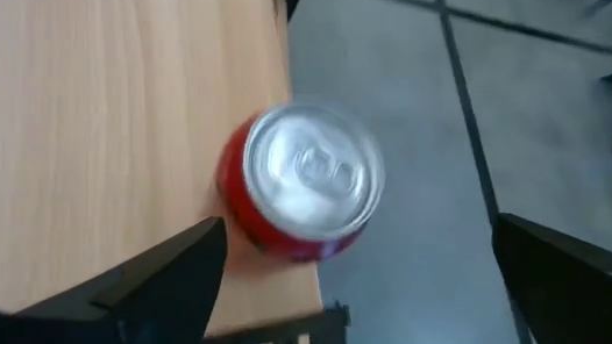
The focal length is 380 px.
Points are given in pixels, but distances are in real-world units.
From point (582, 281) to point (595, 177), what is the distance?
208.3cm

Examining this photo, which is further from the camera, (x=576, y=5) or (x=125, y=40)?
(x=576, y=5)

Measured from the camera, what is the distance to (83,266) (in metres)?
0.21

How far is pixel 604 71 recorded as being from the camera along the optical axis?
2070 mm

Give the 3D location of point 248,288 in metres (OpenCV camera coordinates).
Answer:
(-0.035, 0.071, 0.231)

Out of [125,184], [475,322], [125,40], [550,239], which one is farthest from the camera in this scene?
[475,322]

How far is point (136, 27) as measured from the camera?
267mm

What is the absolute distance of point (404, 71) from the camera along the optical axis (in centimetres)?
149.2

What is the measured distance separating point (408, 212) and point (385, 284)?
0.27m

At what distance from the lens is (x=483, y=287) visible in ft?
4.23

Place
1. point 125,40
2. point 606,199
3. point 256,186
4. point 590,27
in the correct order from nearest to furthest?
point 256,186 < point 125,40 < point 606,199 < point 590,27

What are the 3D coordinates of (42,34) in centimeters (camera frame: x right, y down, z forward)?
(-16.5, -8.7, 24.3)

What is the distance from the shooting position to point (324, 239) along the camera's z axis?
0.14 m

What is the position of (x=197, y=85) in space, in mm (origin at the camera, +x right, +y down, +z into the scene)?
(-76, -61, 268)

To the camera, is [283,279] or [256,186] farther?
[283,279]

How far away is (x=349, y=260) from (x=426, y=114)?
2.213ft

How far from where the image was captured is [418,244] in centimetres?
125.3

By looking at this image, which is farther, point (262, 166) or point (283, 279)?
point (283, 279)

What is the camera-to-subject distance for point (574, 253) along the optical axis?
7.5cm

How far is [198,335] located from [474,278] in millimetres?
1388

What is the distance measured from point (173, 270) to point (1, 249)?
7.03 inches

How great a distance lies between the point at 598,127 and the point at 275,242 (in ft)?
7.52

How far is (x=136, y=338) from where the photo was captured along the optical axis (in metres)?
0.07
